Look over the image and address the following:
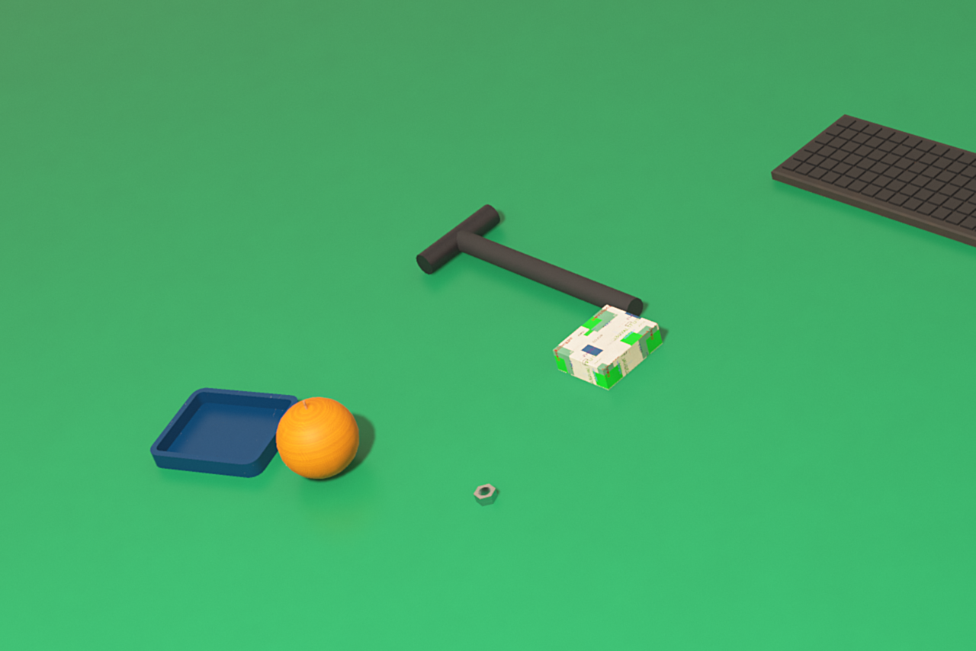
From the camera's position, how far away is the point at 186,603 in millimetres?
2083

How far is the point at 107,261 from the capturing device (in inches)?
103.92

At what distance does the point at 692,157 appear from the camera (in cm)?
249.7

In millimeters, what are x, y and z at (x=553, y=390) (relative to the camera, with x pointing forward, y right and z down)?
(2207, 68, 67)

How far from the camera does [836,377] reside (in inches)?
83.08

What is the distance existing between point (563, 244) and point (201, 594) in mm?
607

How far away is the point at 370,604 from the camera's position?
6.610ft

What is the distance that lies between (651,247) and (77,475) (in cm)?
67.4

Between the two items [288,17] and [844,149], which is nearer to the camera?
[844,149]

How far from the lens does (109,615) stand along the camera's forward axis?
2097mm

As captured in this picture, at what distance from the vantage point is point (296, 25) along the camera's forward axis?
3.033 meters

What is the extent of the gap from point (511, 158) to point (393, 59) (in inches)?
14.07

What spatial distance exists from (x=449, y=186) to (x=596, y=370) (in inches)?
18.98

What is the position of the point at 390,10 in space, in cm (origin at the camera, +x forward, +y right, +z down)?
(299.7, -13.7, -44.2)

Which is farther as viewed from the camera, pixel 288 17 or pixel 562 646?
pixel 288 17

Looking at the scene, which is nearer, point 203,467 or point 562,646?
point 562,646

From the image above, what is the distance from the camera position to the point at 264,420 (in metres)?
2.287
